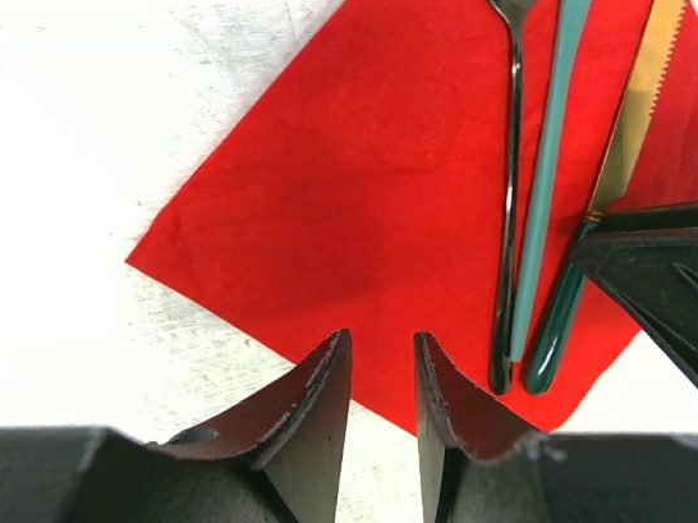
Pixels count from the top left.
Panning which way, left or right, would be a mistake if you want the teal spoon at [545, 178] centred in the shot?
left
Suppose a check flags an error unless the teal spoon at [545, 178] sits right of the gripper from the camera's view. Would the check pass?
yes
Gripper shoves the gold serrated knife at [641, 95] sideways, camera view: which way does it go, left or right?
right
